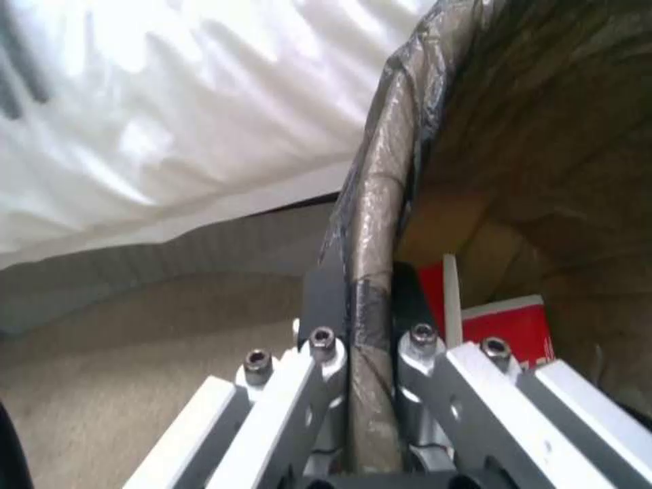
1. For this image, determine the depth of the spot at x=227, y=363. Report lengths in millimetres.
664 mm
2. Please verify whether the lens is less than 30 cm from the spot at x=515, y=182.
Yes
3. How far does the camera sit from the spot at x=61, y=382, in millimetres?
656 mm
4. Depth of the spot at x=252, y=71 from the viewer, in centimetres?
34.1 cm
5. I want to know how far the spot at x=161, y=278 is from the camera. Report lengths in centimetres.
75.5 cm
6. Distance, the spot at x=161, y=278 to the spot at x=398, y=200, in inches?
29.8 in
